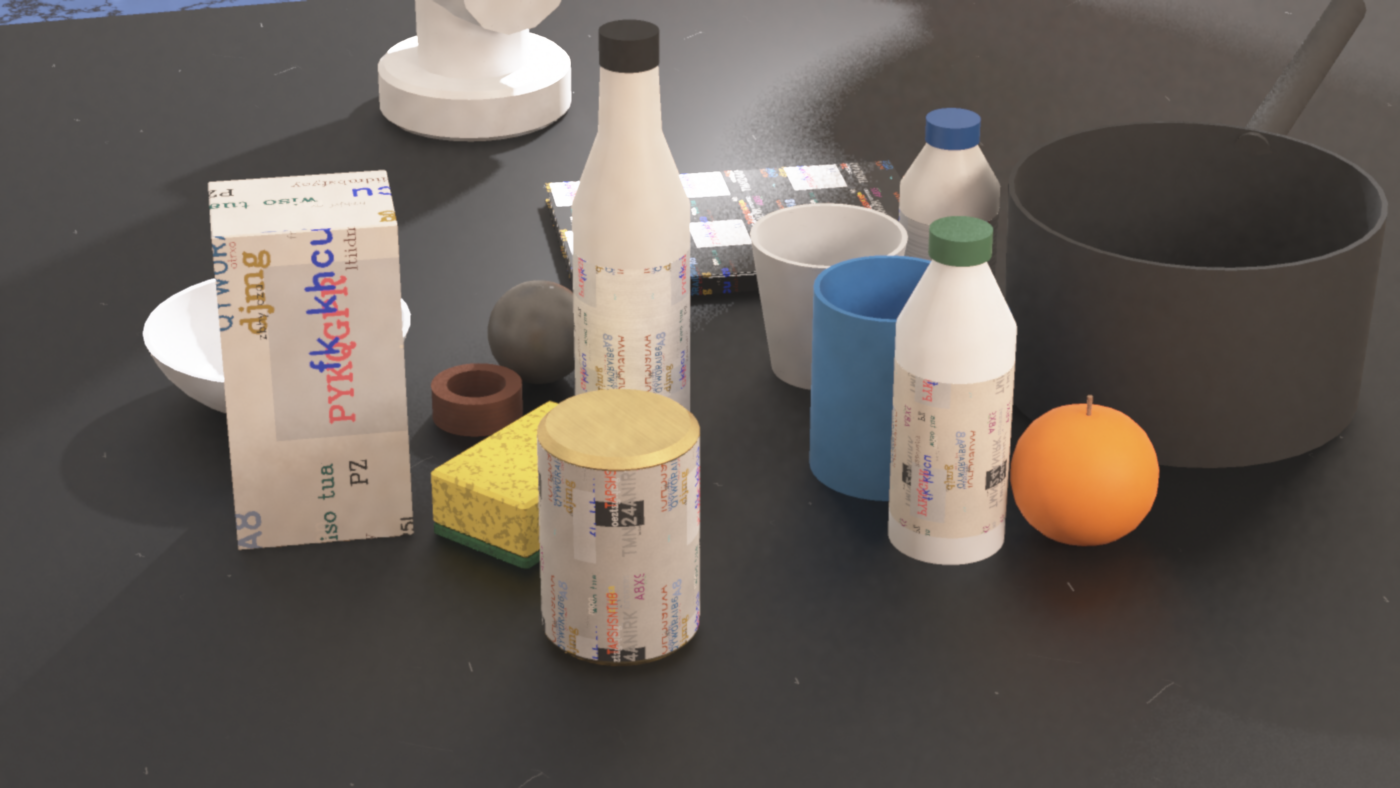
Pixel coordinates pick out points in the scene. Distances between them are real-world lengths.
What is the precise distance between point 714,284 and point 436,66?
0.32 metres

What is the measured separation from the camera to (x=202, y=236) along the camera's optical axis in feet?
5.64

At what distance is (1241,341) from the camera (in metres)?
1.43

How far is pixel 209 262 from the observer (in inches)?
66.36

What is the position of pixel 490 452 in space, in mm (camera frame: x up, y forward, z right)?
(-29, 1400, -105)

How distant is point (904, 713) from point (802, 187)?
1.868 ft

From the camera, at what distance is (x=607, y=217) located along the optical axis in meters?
1.40

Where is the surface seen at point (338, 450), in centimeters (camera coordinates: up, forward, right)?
(-2.8, 136.9, -17.7)

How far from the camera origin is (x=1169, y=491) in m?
1.44

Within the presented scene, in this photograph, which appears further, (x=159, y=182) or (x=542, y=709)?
(x=159, y=182)

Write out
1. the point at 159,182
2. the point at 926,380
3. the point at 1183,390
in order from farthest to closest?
the point at 159,182 > the point at 1183,390 > the point at 926,380

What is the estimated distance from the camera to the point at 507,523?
1363 millimetres

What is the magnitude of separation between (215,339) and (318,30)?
538 millimetres

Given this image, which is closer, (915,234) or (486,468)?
(486,468)

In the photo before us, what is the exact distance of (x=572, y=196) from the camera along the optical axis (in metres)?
1.75

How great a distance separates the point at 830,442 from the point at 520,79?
20.55 inches

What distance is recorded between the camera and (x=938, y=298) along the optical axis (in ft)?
4.34

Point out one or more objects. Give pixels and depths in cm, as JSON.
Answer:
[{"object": "box", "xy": [312, 357], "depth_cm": 134.4}]
